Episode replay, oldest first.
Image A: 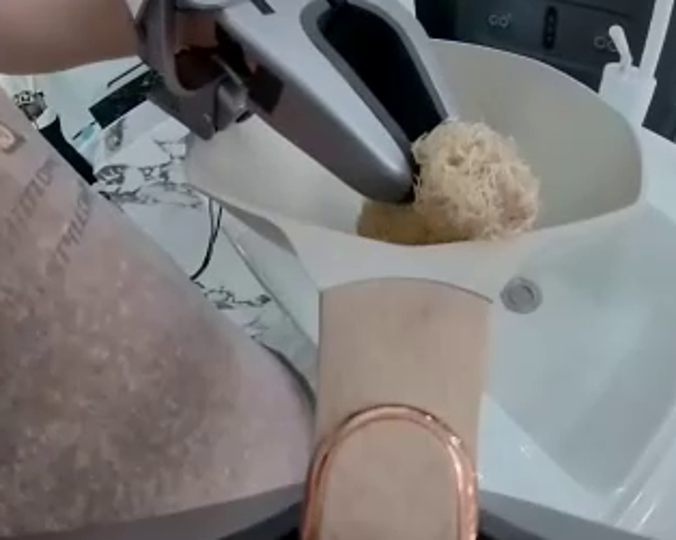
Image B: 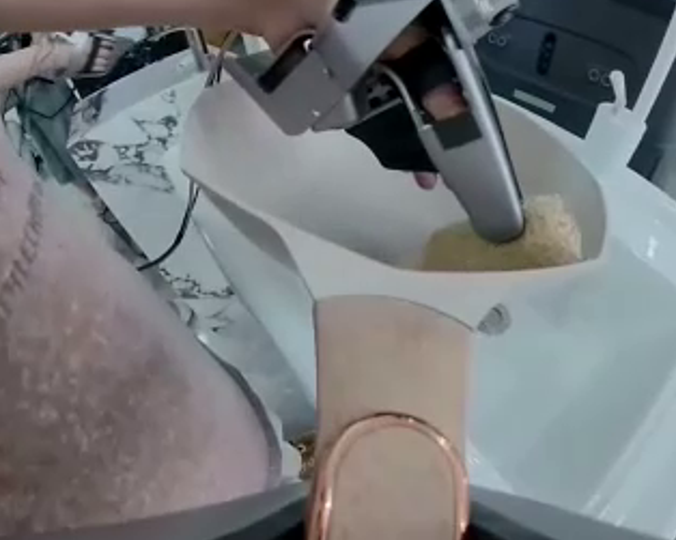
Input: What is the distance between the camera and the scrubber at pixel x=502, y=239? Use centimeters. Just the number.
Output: 15.9
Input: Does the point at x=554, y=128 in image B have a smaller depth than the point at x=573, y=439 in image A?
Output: No
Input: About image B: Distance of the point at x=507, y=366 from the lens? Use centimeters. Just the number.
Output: 24.0
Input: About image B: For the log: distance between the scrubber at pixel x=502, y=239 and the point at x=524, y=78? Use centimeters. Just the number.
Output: 64.5
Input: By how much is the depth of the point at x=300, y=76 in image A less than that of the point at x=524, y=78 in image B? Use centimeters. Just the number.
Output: 46.4
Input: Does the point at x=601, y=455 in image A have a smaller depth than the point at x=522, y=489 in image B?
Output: Yes
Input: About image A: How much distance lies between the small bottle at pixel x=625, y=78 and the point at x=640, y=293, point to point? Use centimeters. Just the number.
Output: 22.5
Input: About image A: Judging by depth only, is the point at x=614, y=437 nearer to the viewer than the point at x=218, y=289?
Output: Yes
